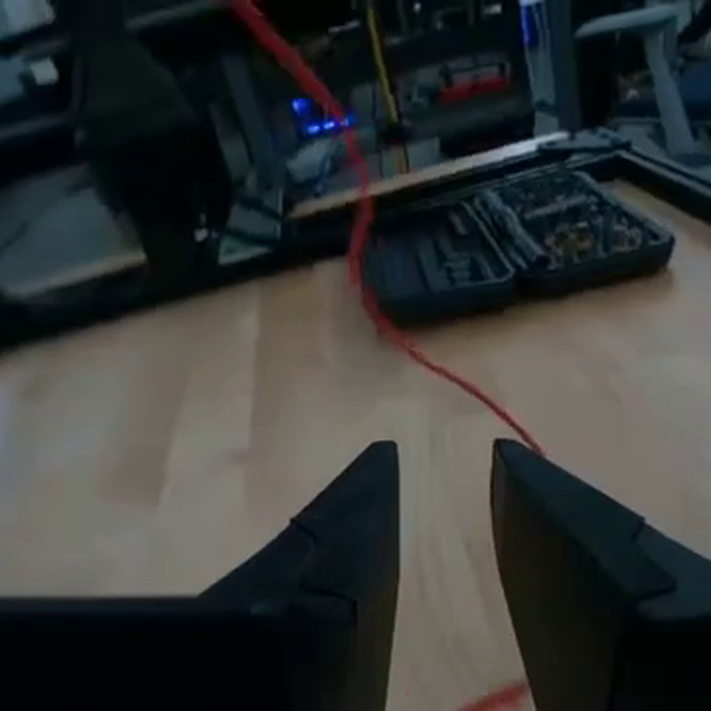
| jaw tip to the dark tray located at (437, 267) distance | 32 cm |
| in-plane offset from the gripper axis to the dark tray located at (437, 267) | right: 3 cm and down: 4 cm |
